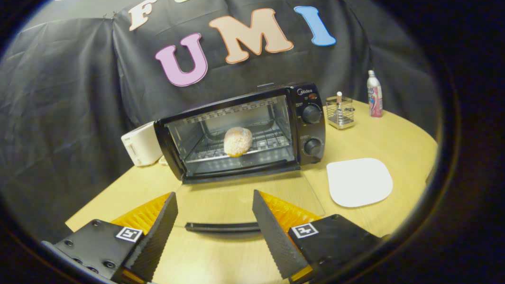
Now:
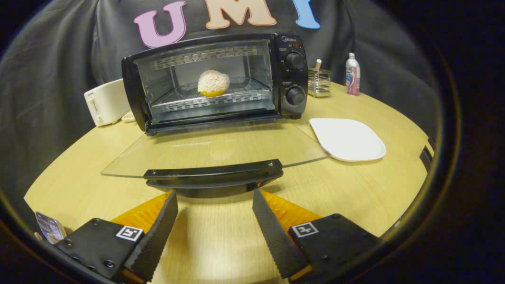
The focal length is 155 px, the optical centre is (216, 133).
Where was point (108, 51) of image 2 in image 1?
[137, 89]
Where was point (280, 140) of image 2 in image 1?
[296, 190]
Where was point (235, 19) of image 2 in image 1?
[253, 49]
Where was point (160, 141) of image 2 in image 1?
[195, 188]
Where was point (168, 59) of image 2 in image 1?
[195, 116]
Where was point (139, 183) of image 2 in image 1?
[180, 227]
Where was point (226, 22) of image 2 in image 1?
[245, 54]
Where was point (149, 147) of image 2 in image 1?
[186, 194]
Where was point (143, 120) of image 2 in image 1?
[179, 173]
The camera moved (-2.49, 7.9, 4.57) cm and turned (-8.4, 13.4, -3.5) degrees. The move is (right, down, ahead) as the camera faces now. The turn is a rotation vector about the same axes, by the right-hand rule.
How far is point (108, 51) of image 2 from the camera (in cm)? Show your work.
Same point in image 1: (137, 89)
Lens distortion: too large to triangulate
Depth ≈ 62.3 cm
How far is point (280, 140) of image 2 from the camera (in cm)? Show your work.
Same point in image 1: (296, 190)
Lens distortion: too large to triangulate
Depth ≈ 24.3 cm
